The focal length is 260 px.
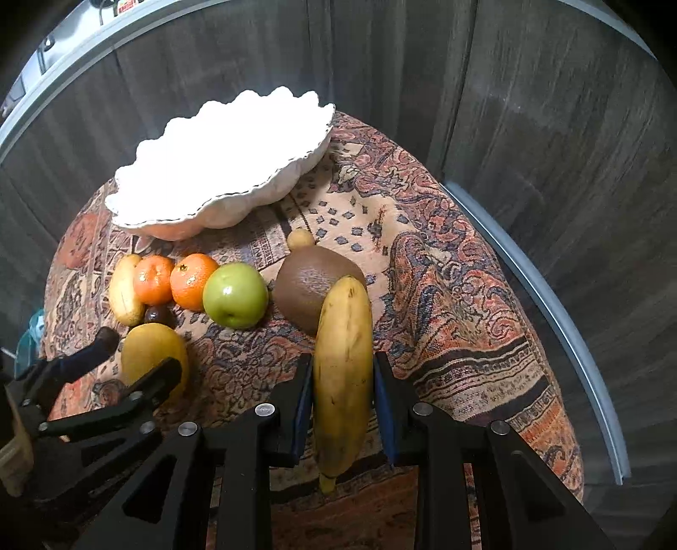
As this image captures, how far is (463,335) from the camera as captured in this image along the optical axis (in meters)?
0.146

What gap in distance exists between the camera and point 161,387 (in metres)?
0.113

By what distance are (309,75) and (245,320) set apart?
588 mm

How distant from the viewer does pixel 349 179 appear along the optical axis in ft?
0.784

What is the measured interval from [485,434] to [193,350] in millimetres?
203

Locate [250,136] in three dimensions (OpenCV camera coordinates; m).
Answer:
(-0.132, -0.223, 0.312)

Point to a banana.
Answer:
[344, 372]

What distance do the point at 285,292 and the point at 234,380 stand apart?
0.077 meters

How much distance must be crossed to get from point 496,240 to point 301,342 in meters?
0.291

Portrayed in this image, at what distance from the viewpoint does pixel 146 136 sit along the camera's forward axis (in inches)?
14.64

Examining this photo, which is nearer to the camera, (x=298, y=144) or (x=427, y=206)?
(x=427, y=206)

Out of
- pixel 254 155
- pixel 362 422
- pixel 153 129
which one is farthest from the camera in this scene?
pixel 153 129

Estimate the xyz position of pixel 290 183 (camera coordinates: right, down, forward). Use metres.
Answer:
(-0.044, -0.092, 0.207)

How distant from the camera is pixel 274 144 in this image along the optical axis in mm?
294

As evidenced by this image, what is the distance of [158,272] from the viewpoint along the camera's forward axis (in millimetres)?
182

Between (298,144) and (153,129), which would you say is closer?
(298,144)

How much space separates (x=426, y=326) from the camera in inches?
5.95

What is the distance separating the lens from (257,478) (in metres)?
0.047
